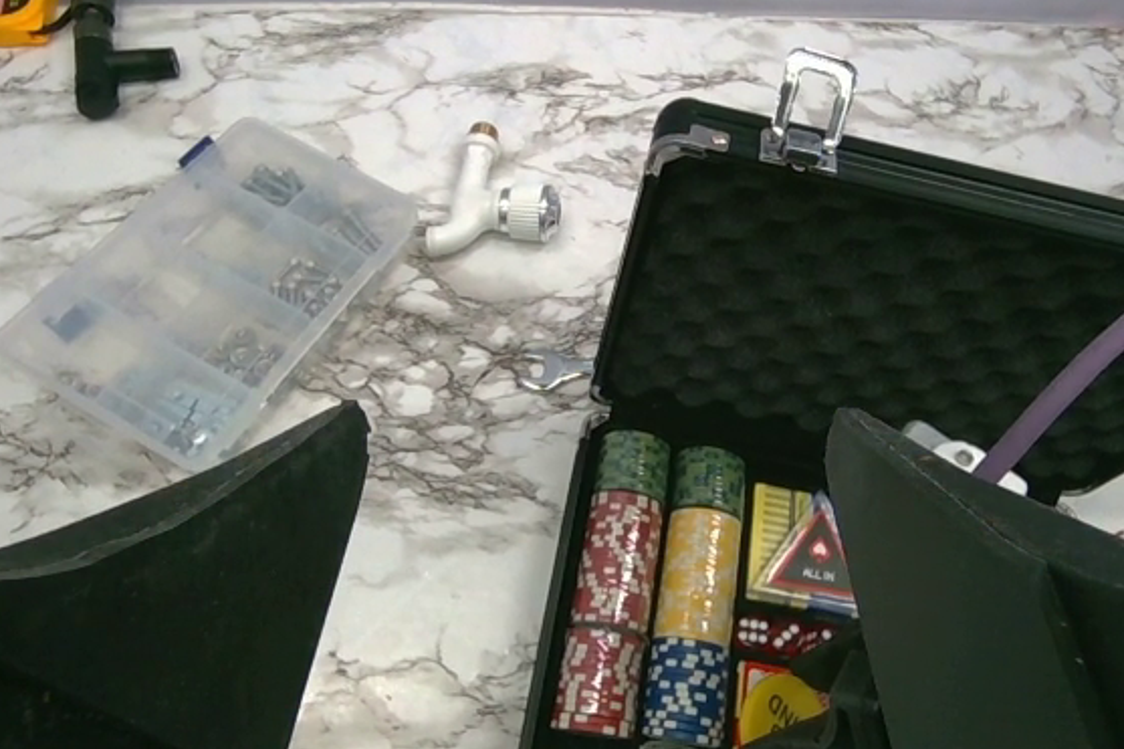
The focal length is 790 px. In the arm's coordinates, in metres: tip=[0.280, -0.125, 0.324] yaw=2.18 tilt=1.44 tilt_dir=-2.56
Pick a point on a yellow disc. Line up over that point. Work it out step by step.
Yellow disc: at (777, 703)
Spot straight below the gripper: (518, 679)
Error right in the image ≈ 0.127 m
Error up in the image ≈ -0.013 m
Image right, in the arm's axes = (cos(yaw), sin(yaw)) = (cos(2.18), sin(2.18)) = (-0.572, 0.820)
Image up, in the arm's axes = (-sin(yaw), cos(yaw)) = (-0.820, -0.572)
Move = error right × image right + error up × image up = 0.127 × (-0.572, 0.820) + (-0.013) × (-0.820, -0.572) = (-0.062, 0.112) m
Goal = tip + move = (0.280, -0.125) + (-0.062, 0.112) = (0.218, -0.013) m
Length of the move = √((-0.062)² + 0.112²) = 0.128 m
Lined up before the move (within 0.02 m)? 0.128 ≥ 0.02, so no
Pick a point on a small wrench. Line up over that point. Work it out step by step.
Small wrench: at (557, 366)
Spot straight below the gripper: (518, 679)
Error right in the image ≈ 0.012 m
Error up in the image ≈ 0.182 m
Image right, in the arm's axes = (cos(yaw), sin(yaw)) = (cos(2.18), sin(2.18)) = (-0.572, 0.820)
Image up, in the arm's axes = (-sin(yaw), cos(yaw)) = (-0.820, -0.572)
Move = error right × image right + error up × image up = 0.012 × (-0.572, 0.820) + 0.182 × (-0.820, -0.572) = (-0.156, -0.094) m
Goal = tip + move = (0.280, -0.125) + (-0.156, -0.094) = (0.124, -0.219) m
Length of the move = √((-0.156)² + (-0.094)²) = 0.182 m
Lined up before the move (within 0.02 m)? 0.182 ≥ 0.02, so no
